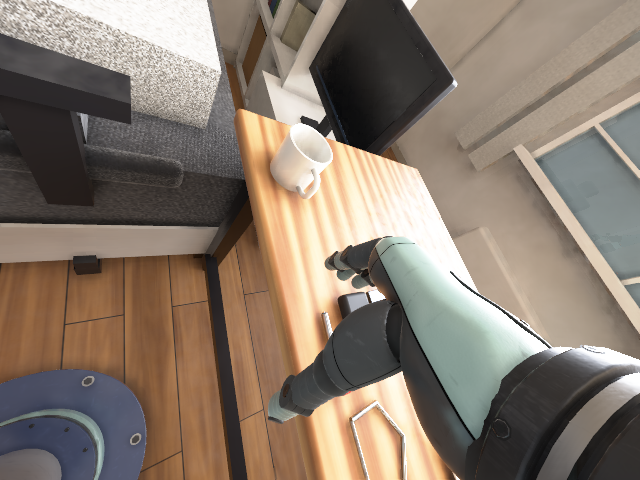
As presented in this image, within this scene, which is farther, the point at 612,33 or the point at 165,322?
the point at 612,33

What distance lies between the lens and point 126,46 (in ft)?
1.430

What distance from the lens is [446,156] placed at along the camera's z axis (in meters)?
2.370

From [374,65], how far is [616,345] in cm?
234.9

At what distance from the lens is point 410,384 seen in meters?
0.076

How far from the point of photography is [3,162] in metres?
0.401

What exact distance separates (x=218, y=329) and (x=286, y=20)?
5.109ft

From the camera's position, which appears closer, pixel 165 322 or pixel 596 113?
pixel 165 322

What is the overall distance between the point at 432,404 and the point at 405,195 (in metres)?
0.757

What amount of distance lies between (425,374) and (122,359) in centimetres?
102.0

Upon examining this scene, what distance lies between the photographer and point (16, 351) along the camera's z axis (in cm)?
64.0

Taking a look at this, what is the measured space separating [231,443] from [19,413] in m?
0.528

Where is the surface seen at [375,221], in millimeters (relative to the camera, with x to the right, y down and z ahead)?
(141, -47, 587)

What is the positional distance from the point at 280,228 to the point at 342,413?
0.296m

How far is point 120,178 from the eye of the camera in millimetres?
503

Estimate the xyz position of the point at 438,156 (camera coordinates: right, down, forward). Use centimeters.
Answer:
(124.7, -87.9, 243.1)

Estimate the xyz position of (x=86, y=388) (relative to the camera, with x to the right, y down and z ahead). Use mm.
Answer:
(-660, 420, 653)

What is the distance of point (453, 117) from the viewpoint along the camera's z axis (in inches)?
91.03

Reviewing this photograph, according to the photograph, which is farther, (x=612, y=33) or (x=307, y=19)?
(x=612, y=33)

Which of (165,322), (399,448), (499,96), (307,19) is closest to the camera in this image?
(399,448)

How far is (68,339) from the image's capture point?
70.3 centimetres

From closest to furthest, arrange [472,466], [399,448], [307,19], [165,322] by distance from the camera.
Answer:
[472,466]
[399,448]
[165,322]
[307,19]

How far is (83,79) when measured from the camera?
1.046ft
